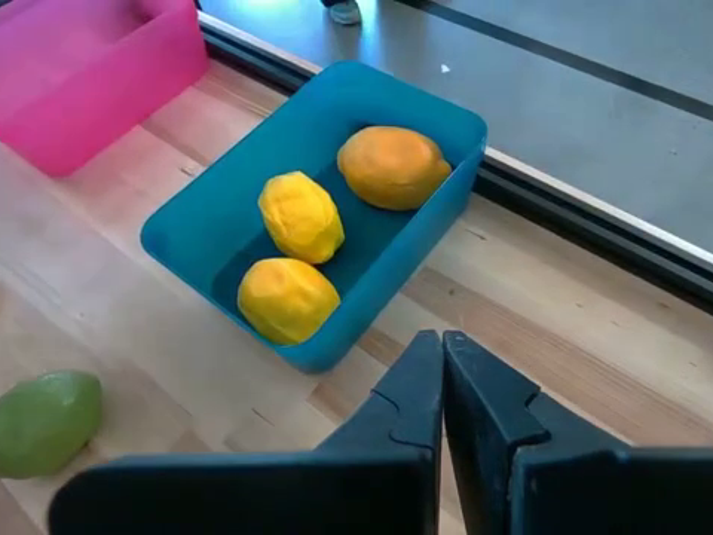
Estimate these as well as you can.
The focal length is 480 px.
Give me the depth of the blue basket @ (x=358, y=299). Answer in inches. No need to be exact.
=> 10 in.
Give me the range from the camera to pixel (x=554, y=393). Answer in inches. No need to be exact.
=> 10 in.
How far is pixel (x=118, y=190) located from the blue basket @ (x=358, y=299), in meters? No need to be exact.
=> 0.24 m.
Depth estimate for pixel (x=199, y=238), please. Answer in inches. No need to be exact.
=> 12 in.
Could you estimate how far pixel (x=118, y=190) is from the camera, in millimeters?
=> 389 mm.
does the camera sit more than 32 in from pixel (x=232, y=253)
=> No.
